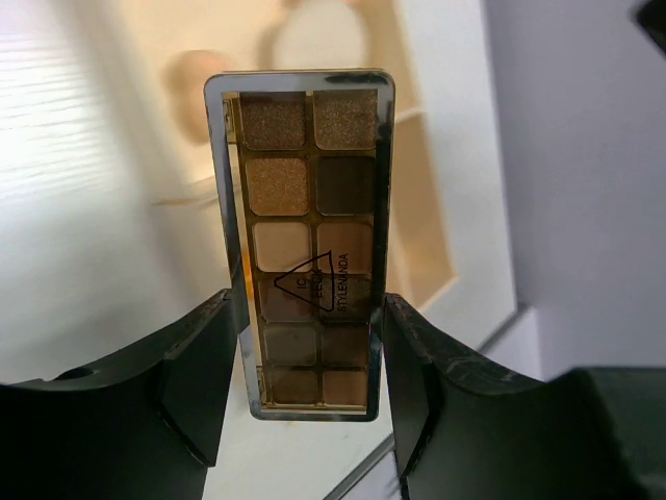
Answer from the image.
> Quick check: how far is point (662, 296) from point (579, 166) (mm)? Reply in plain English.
215 mm
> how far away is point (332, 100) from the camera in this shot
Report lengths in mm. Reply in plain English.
It's 112 mm away.
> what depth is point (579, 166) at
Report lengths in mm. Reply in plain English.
Its depth is about 572 mm.
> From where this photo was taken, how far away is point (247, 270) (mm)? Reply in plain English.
It's about 136 mm away.
